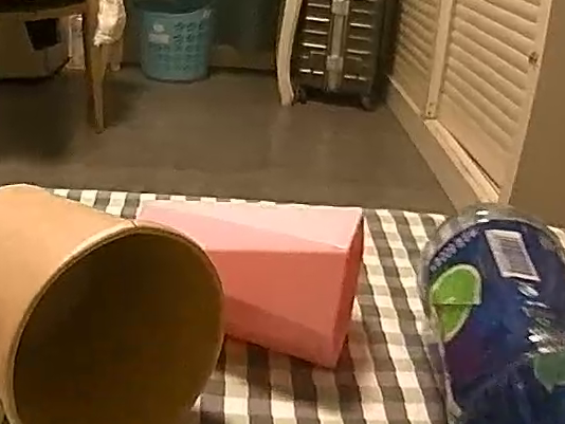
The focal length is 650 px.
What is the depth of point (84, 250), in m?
0.186
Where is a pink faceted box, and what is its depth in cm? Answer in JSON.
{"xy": [289, 264], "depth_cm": 25.1}
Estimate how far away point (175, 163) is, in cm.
178.7
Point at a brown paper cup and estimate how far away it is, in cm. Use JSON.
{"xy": [89, 316], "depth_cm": 27.1}
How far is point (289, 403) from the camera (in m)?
0.257
